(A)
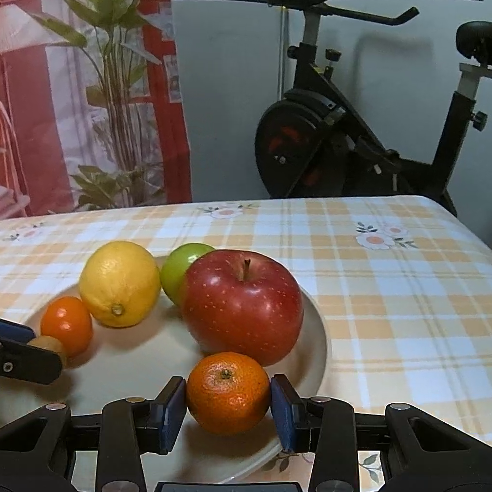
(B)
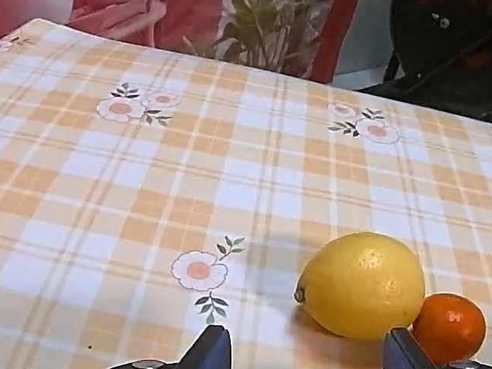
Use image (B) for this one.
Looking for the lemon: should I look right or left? right
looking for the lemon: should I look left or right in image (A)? left
